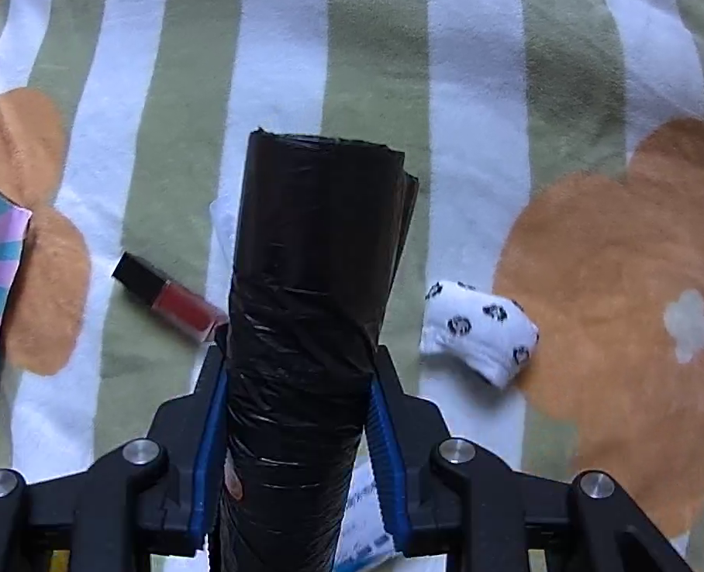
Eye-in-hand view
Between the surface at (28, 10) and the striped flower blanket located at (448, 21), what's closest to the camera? The striped flower blanket located at (448, 21) sits closer.
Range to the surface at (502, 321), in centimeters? Roughly 24.9 centimeters from the viewpoint.
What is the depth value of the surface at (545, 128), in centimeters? It's 27.8 centimeters away.
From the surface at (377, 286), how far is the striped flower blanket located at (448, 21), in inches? That's roughly 10.3 inches.
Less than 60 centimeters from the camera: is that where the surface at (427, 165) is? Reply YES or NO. YES
